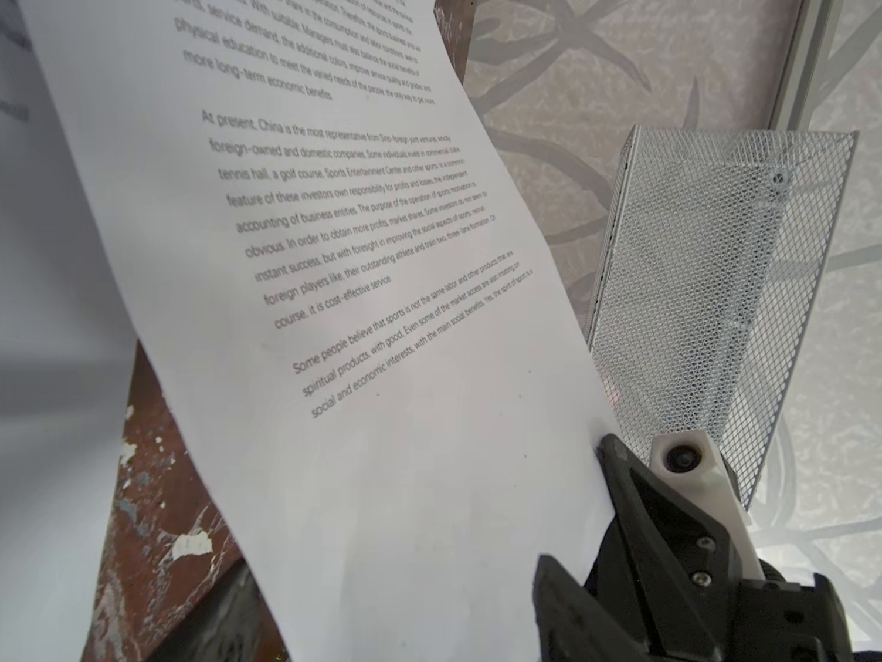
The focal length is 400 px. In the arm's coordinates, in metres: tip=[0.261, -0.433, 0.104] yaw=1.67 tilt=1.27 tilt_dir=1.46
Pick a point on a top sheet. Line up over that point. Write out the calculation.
Top sheet: pixel (335, 272)
Spot straight below the gripper: (303, 549)
Error right in the picture ≈ 0.063 m
Error up in the picture ≈ 0.039 m
Picture right, in the arm's axes = (cos(yaw), sin(yaw)) = (cos(1.67), sin(1.67)) = (-0.099, 0.995)
Picture up, in the arm's axes = (-sin(yaw), cos(yaw)) = (-0.995, -0.099)
Move = error right × picture right + error up × picture up = 0.063 × (-0.099, 0.995) + 0.039 × (-0.995, -0.099) = (-0.045, 0.059) m
New position = tip + move = (0.261, -0.433) + (-0.045, 0.059) = (0.216, -0.374) m
Length of the move = √((-0.045)² + 0.059²) = 0.074 m
Already lined up (within 0.02 m)? 0.074 ≥ 0.02, so no
